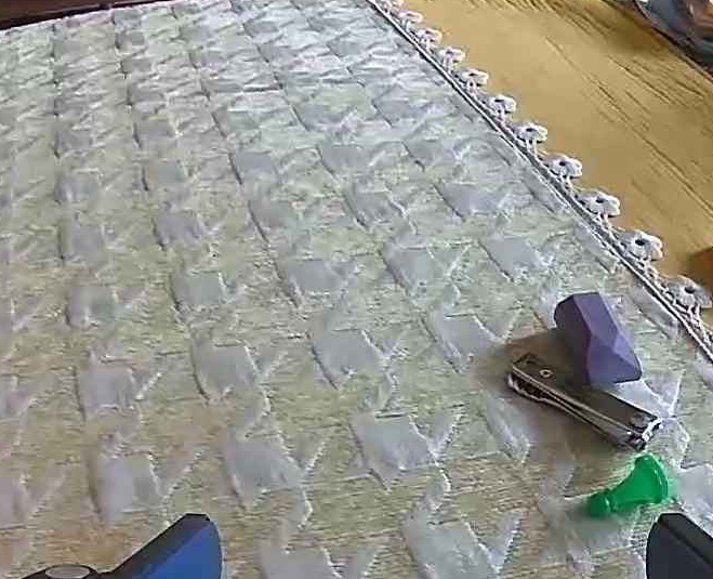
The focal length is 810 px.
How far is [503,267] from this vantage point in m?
0.329

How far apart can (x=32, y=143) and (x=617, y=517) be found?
339 mm

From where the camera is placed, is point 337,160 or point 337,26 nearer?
point 337,160

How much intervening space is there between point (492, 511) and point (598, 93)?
315 mm

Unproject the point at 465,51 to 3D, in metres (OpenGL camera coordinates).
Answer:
(0.068, 0.153, -0.500)

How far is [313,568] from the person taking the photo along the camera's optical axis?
221 mm

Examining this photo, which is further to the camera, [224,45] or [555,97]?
[224,45]

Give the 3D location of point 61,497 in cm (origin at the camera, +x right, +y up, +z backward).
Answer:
(-9.4, -6.3, -23.7)

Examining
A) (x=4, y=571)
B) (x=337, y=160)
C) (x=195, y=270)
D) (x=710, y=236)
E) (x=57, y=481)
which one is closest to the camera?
(x=4, y=571)

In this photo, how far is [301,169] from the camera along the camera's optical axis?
385mm

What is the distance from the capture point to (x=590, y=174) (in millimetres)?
390

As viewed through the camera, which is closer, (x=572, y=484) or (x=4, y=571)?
(x=4, y=571)

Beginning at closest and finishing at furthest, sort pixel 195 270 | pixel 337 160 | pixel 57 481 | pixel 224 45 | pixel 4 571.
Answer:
1. pixel 4 571
2. pixel 57 481
3. pixel 195 270
4. pixel 337 160
5. pixel 224 45

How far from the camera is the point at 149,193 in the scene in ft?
1.203

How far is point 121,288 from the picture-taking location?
0.315 meters

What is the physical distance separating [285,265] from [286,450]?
0.310 feet

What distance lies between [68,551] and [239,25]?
39.5 centimetres

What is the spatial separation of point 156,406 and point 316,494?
6.5 cm

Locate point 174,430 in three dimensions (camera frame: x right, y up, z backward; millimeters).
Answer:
(-60, -45, -260)

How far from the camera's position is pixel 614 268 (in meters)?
0.330

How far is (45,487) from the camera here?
24.0cm

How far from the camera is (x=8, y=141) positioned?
40.6 cm

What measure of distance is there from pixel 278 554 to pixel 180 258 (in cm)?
14.7
